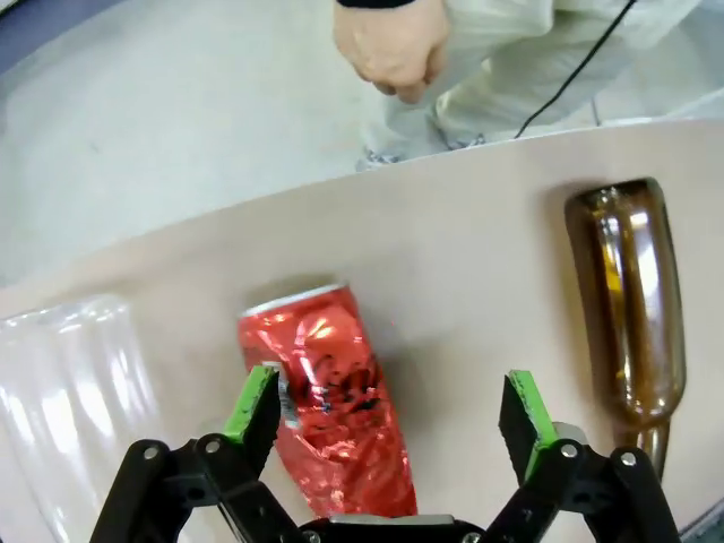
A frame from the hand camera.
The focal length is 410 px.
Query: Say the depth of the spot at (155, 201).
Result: The spot at (155, 201) sits about 108.5 cm away.
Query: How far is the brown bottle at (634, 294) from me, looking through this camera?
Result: The camera is 15.8 cm from the brown bottle at (634, 294).
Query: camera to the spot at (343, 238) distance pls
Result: Depth: 20.0 cm.
